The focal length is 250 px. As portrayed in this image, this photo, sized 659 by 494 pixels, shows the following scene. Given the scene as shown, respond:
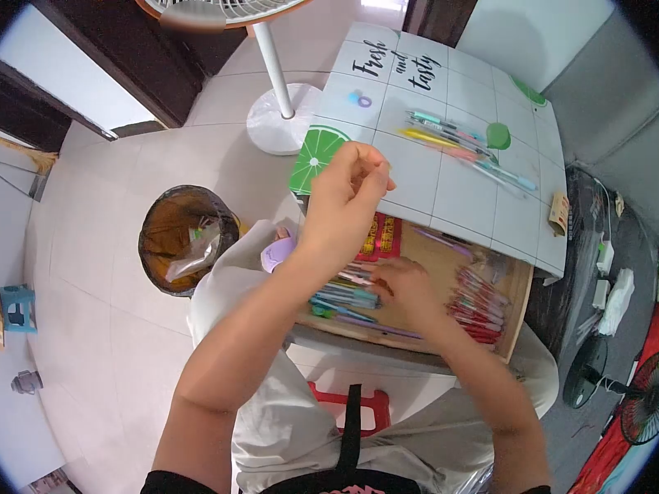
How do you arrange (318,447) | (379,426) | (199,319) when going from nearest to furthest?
(199,319)
(318,447)
(379,426)

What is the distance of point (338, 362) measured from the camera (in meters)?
0.725

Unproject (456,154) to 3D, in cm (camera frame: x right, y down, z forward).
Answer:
(18.3, -13.4, 31.3)

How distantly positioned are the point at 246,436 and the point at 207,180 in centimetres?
81.5

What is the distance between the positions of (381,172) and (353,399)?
48.8 cm

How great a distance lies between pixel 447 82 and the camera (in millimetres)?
338

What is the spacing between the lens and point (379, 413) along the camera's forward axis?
0.597m

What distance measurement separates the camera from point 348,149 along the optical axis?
217 mm

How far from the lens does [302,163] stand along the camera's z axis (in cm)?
31.9

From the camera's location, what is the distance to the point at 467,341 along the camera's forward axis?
28.7 cm

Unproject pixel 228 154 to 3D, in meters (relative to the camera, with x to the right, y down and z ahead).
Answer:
(-0.359, -0.335, 0.818)

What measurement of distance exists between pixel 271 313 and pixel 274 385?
14.9 centimetres

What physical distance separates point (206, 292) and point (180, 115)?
2.987 ft

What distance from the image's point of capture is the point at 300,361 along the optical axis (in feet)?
2.961

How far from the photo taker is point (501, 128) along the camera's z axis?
325 mm

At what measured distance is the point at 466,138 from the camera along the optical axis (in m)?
0.308

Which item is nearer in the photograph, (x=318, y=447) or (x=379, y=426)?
(x=318, y=447)

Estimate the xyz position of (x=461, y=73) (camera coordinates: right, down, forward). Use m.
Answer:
(0.249, -0.325, 0.341)

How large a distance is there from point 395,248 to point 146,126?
1124mm

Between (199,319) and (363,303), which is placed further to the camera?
(363,303)

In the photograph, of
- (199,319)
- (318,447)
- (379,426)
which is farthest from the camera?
(379,426)

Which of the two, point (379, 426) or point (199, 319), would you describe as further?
point (379, 426)

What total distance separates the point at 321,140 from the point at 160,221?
48.9 cm
